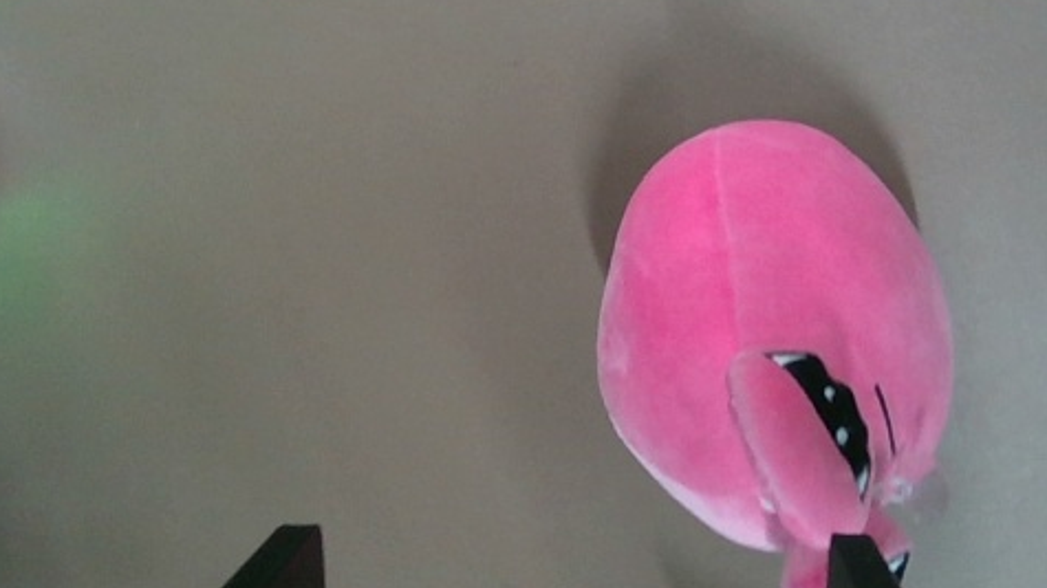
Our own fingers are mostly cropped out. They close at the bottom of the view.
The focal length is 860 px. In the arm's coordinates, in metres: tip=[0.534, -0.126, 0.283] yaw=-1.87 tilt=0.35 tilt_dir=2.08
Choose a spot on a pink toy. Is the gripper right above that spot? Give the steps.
Pink toy: at (768, 322)
Spot straight below the gripper: (704, 300)
Error right in the image ≈ 0.024 m
Error up in the image ≈ -0.002 m
Image right, in the arm's axes = (cos(yaw), sin(yaw)) = (cos(-1.87), sin(-1.87)) = (-0.295, -0.956)
Image up, in the arm's axes = (-sin(yaw), cos(yaw)) = (0.956, -0.295)
Move = error right * image right + error up * image up = 0.024 * (-0.295, -0.956) + (-0.002) * (0.956, -0.295) = (-0.009, -0.022) m
Target = tip + move = (0.534, -0.126) + (-0.009, -0.022) = (0.525, -0.148) m
Distance to move = sqrt((-0.009)^2 + (-0.022)^2) = 0.024 m
Lined up (within 0.02 m)? 0.024 >= 0.02, so no
